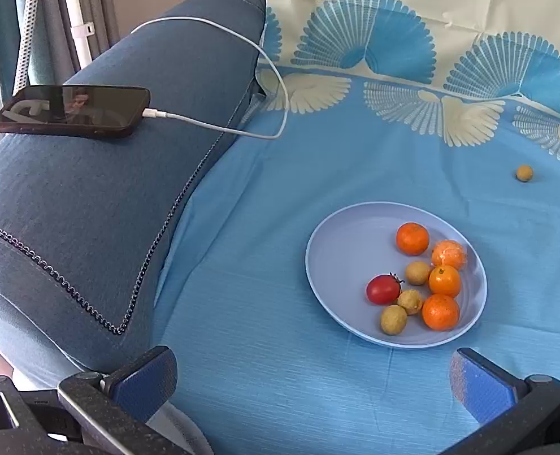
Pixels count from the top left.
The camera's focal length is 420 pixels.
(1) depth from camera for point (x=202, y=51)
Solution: Maybe 54.1 centimeters.
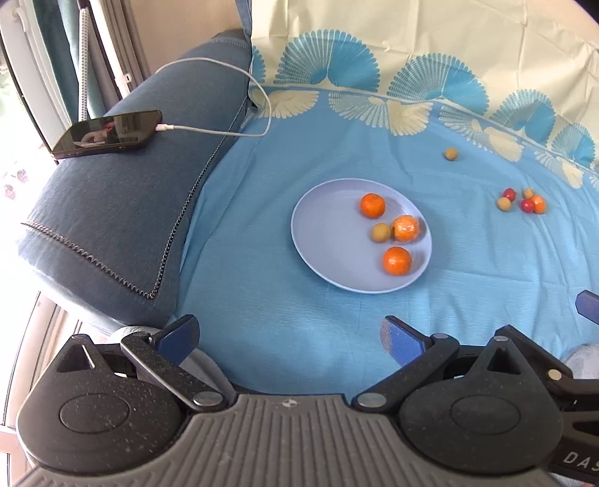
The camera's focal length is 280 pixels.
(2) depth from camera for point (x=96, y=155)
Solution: Maybe 26.7 centimeters.
